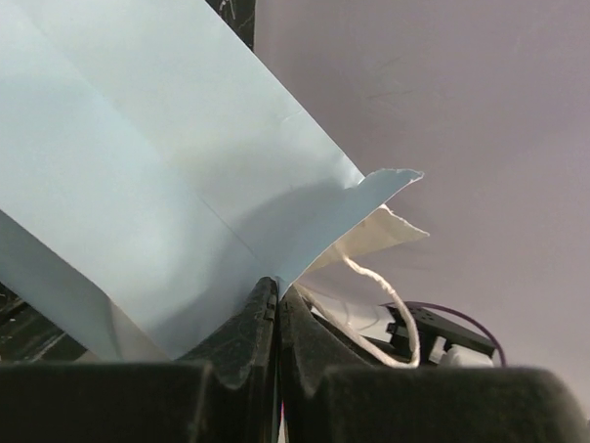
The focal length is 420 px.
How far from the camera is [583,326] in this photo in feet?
2.121

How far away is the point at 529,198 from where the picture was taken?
0.592 m

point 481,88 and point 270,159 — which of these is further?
point 481,88

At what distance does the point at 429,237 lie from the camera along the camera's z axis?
0.694m

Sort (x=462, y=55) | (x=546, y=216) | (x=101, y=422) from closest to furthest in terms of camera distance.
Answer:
(x=101, y=422) < (x=462, y=55) < (x=546, y=216)

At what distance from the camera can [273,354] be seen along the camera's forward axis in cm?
7.6

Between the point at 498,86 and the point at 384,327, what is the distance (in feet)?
1.104

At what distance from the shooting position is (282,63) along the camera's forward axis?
648mm

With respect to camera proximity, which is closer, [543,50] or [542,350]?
[543,50]

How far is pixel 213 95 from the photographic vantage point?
160 millimetres

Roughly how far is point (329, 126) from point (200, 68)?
1.736 feet

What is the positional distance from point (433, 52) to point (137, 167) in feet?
1.693

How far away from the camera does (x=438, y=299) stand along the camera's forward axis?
74.4cm

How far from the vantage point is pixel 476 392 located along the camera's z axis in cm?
3.2

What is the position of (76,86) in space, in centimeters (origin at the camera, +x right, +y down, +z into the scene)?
(-7.3, -4.5, 13.8)

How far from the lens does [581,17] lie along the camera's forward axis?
475mm

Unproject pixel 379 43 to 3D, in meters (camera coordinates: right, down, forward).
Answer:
(0.114, -0.242, 0.579)

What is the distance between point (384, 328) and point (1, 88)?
0.461 metres

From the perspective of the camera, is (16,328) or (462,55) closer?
(16,328)

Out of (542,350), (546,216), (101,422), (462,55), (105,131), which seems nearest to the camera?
(101,422)

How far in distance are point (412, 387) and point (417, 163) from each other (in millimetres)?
642

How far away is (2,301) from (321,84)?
495 mm

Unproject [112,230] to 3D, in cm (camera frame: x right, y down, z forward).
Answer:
(-5.9, 0.3, 13.4)
